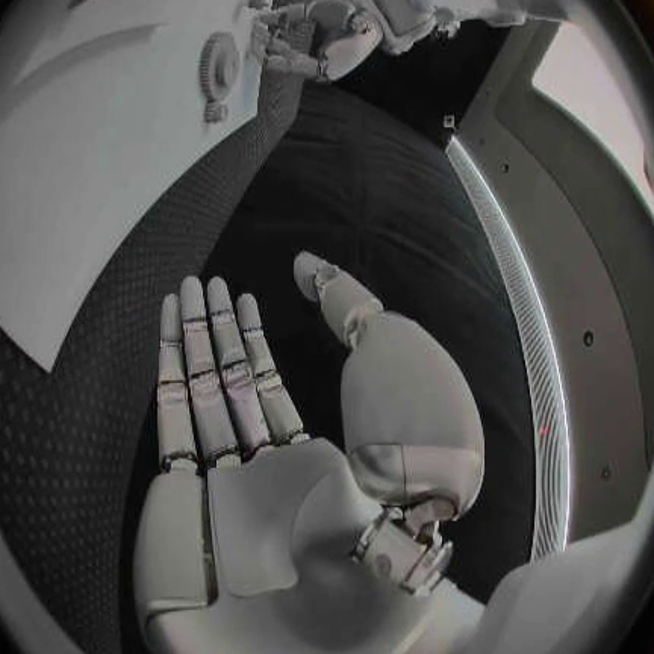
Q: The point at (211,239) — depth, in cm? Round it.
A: Roughly 27 cm
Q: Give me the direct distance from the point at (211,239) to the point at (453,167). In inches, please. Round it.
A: Roughly 116 in
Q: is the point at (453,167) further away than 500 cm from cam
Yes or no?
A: No
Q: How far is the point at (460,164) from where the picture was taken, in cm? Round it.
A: Roughly 189 cm
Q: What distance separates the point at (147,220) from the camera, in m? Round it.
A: Roughly 0.13 m
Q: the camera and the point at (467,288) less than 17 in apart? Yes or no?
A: No
